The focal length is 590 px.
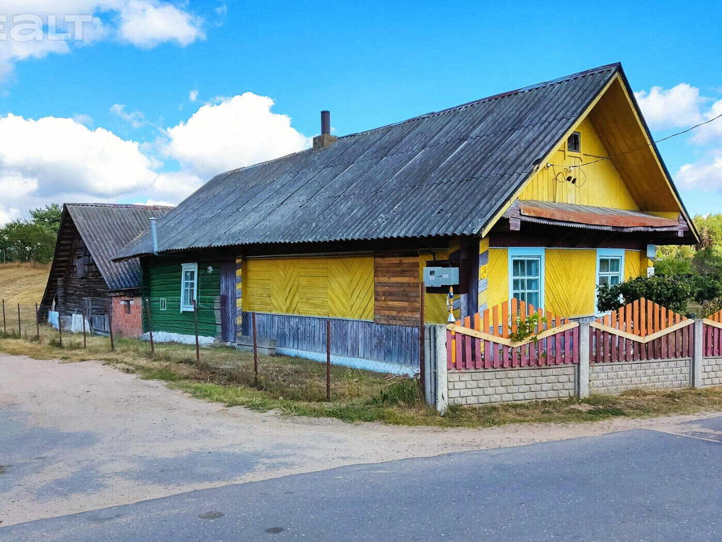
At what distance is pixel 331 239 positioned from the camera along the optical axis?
12.4 m

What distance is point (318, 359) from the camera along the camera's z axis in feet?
45.2

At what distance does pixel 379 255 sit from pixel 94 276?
52.8 feet

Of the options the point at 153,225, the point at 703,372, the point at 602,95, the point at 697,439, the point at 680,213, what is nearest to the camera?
the point at 697,439

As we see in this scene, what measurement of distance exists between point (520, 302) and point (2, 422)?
25.3 ft

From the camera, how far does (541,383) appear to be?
346 inches

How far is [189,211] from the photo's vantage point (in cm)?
2210

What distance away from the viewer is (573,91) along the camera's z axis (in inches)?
497

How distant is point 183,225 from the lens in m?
20.4

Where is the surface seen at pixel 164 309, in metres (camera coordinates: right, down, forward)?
(-6.84, 1.32, 20.34)

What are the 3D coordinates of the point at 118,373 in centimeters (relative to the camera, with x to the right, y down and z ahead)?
(-519, 218, 1251)

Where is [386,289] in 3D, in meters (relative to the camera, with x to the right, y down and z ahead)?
(0.52, 0.37, 12.21)

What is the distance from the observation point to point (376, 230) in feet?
38.5

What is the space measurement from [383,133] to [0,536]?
15.3m

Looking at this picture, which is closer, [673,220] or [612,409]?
[612,409]

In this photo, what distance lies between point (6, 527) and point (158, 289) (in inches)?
658

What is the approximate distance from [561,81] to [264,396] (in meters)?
9.63

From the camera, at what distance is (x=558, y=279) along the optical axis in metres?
12.7

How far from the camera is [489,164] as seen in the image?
38.8 feet

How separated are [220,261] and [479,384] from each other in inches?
418

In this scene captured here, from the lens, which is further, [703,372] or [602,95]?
[602,95]

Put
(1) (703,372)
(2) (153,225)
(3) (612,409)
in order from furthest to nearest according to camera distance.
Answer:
1. (2) (153,225)
2. (1) (703,372)
3. (3) (612,409)

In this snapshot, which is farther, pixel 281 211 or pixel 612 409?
pixel 281 211
